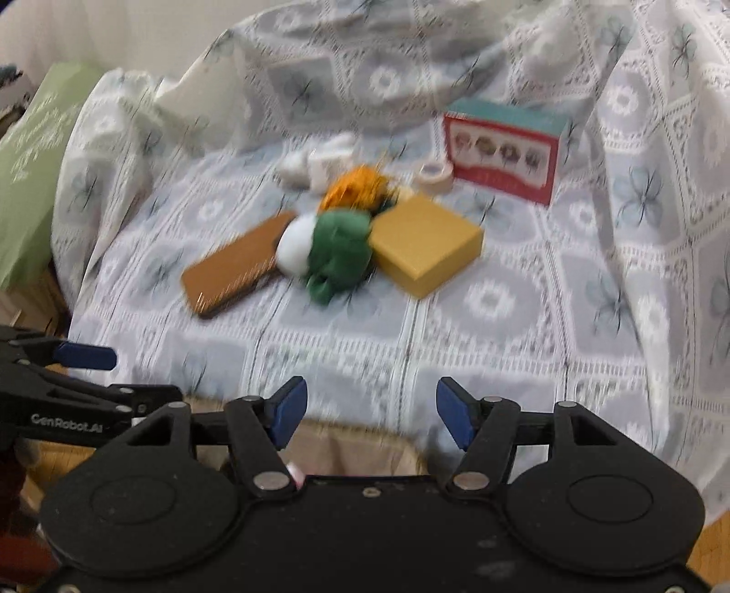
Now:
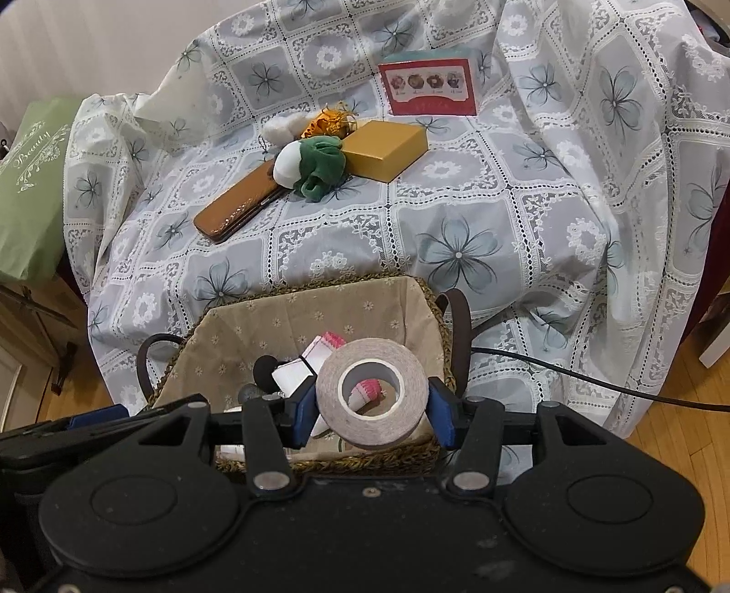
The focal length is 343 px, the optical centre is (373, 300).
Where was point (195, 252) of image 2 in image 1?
[174, 324]
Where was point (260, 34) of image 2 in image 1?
[307, 37]
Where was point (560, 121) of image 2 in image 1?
[649, 260]
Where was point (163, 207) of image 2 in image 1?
[161, 230]
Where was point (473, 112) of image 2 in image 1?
[547, 201]
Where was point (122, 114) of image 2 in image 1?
[141, 100]
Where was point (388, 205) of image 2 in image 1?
[408, 354]
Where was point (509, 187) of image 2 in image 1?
[566, 363]
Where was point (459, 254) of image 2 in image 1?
hidden
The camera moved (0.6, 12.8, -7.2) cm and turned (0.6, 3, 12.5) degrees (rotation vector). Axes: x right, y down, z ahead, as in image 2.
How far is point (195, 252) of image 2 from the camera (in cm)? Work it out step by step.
Match in image 1: (174, 324)
Lens distortion: too large to triangulate
Estimated depth ≈ 36.2 cm
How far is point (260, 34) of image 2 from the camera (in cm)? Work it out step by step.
Match in image 1: (307, 37)
Lens distortion: too large to triangulate
Estimated depth ≈ 44.2 cm
